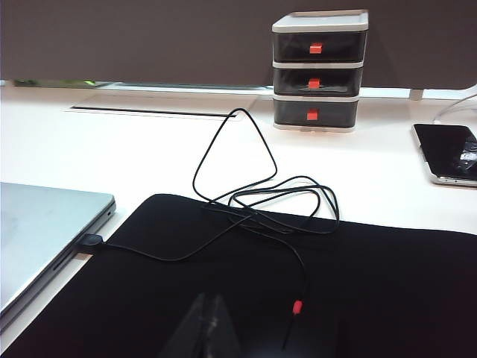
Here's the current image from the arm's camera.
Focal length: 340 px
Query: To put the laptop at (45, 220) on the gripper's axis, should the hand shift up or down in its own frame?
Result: down
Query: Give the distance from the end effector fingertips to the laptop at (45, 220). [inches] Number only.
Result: 12.5
